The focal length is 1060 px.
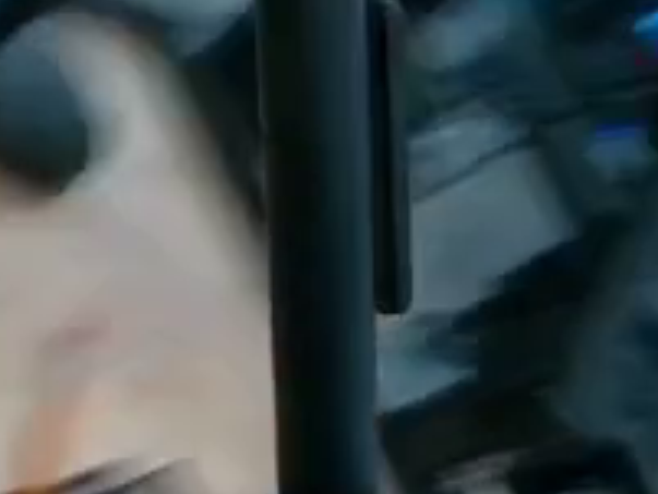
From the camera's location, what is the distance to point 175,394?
56.6cm

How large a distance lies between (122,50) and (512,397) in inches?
14.11

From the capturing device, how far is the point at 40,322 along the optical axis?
1.651 ft

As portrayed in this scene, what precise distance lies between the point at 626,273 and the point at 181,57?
0.367m

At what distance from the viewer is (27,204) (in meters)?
0.552

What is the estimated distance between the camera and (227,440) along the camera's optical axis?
581 mm

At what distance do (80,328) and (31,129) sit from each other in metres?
0.108

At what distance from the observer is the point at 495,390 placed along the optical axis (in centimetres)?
69.9

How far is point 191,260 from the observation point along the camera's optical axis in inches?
26.15

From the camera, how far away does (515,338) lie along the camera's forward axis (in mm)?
702

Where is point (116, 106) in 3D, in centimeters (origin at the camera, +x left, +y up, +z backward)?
(14.1, 9.1, -69.8)

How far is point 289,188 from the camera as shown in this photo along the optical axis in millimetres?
100

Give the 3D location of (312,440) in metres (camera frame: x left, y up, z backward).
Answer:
(0.002, -0.018, -0.099)

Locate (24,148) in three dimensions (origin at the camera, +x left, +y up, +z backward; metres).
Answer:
(0.157, 0.050, -0.538)

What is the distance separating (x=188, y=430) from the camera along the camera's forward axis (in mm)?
556

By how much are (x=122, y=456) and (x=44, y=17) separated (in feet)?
0.887

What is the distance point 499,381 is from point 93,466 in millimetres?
314
